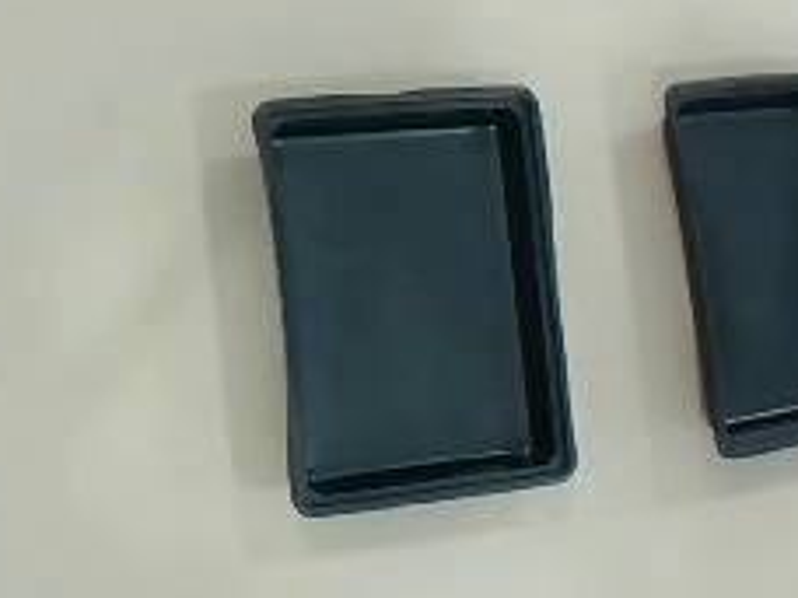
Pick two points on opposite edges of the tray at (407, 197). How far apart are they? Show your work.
True span: about 18.8 cm
Opposite edges: (394, 97), (435, 497)
Span in pixels = sqrt((435 - 394)^2 + (497 - 97)^2) = 402 px
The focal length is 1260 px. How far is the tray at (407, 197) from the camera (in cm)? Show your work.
Depth = focal length * true span / span in pixels = 1260 * 18.8 / 402 = 58.9 cm
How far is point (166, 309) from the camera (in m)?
0.586
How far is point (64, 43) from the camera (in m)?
0.572
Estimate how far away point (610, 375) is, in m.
0.620
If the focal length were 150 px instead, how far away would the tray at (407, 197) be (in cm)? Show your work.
Depth = focal length * true span / span in pixels = 150 * 18.8 / 402 = 7.0 cm
